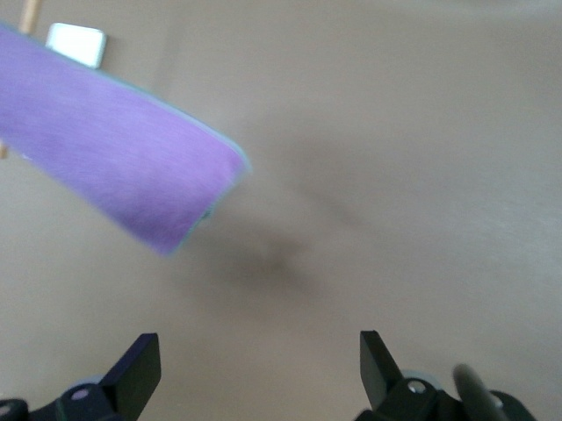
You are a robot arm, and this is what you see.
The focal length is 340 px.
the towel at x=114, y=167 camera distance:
216 mm.
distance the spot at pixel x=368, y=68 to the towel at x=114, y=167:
352 mm.
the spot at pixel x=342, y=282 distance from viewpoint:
440 mm.
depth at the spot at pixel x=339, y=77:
449 mm.
